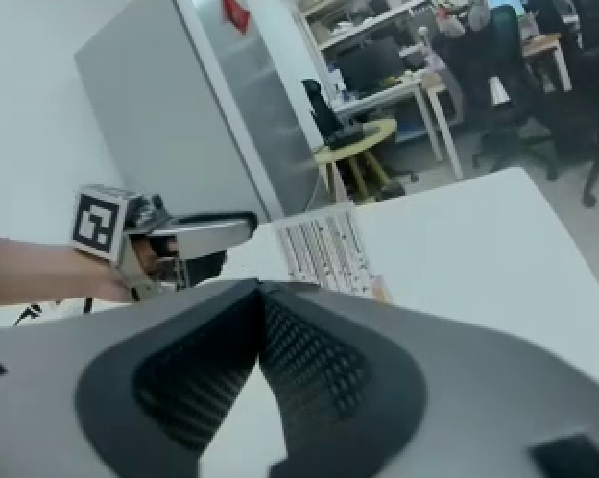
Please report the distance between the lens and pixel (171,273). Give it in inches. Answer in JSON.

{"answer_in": 12.3}

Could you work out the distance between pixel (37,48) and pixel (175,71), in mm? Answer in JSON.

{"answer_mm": 667}

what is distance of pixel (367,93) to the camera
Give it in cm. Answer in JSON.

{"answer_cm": 259.4}

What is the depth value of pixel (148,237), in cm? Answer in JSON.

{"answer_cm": 27.9}

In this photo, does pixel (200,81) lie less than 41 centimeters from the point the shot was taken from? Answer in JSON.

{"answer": false}

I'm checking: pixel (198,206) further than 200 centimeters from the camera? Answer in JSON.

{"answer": false}

